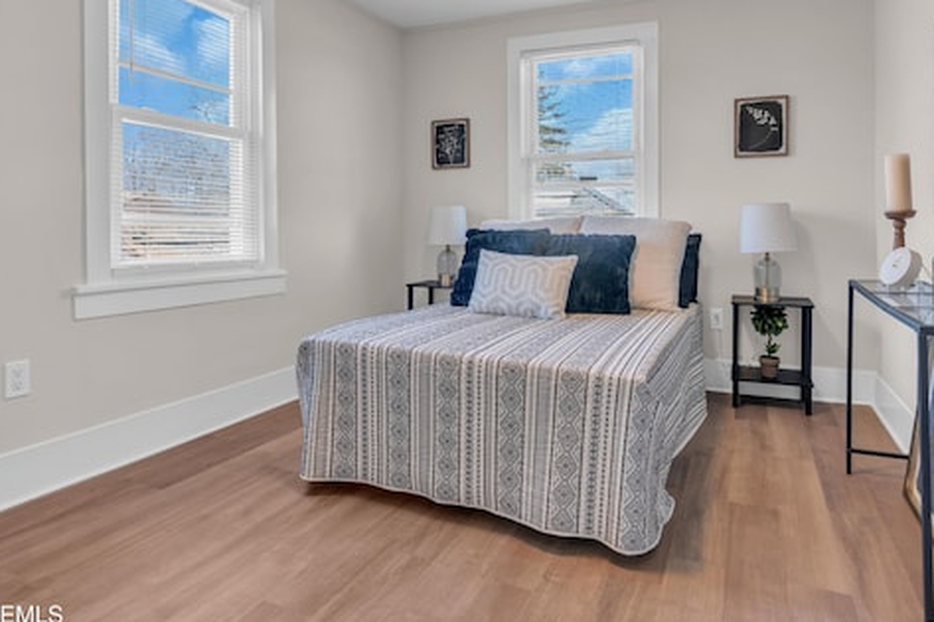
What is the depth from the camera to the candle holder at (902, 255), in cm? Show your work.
Opposite edges: (907, 212), (897, 288)
Physical span across the view ≈ 26.1 cm
Span in the image = √((907 - 897)² + (288 - 212)²) = 77 px
Focal length ≈ 600 px
Depth = focal length · physical span / span in the image = 600 · 26.1 / 77 = 203.4 cm
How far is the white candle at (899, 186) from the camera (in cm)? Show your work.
Opposite edges: (898, 153), (899, 213)
Physical span across the view ≈ 22.1 cm
Span in the image = √((899 - 898)² + (213 - 153)²) = 60 px
Depth = focal length · physical span / span in the image = 600 · 22.1 / 60 = 221.0 cm
